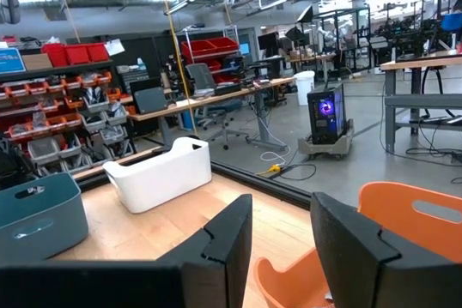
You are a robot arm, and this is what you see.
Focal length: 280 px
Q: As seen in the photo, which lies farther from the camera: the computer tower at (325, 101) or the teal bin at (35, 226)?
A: the computer tower
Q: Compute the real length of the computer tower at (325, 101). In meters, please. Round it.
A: 0.5 m
